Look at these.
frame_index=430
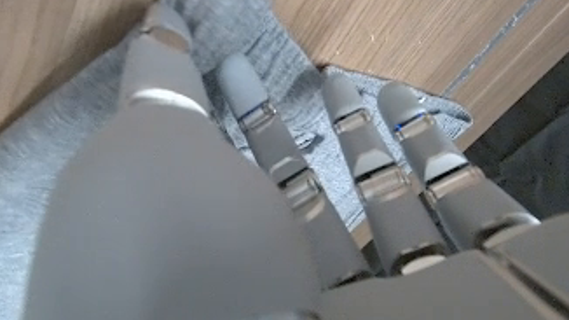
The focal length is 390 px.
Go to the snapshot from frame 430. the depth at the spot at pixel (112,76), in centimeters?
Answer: Approx. 13.4 centimetres.
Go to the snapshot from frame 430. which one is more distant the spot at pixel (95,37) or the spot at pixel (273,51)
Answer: The spot at pixel (273,51).
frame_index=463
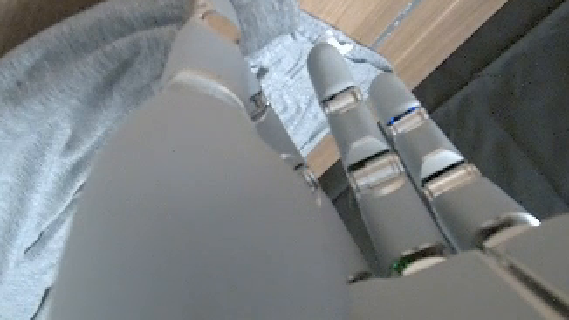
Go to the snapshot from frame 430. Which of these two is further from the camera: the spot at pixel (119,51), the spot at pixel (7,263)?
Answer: The spot at pixel (7,263).
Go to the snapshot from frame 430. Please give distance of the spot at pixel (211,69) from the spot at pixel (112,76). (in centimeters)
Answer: Approx. 3.8 centimetres.
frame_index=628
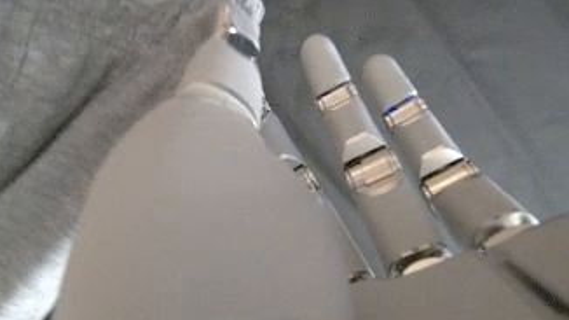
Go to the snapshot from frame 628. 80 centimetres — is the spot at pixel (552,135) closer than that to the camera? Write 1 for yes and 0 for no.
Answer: 1
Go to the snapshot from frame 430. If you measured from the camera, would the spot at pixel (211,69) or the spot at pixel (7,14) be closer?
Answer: The spot at pixel (7,14).
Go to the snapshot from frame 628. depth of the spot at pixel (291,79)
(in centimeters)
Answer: Approx. 48.6 centimetres.
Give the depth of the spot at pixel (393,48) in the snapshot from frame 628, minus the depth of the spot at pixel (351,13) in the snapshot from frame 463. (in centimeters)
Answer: 16.2 centimetres.
